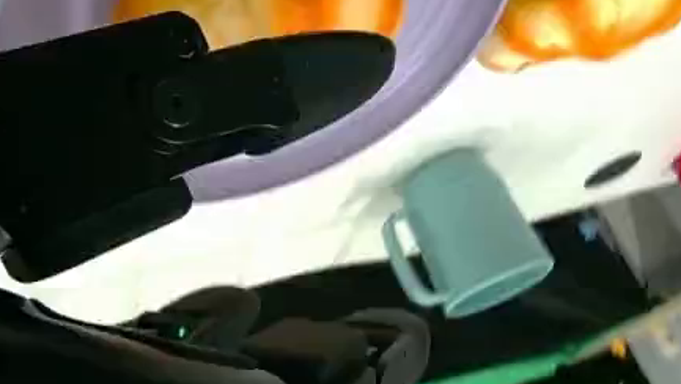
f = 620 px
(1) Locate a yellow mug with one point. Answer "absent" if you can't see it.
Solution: absent
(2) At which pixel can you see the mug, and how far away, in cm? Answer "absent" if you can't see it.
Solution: (466, 240), 39.7cm
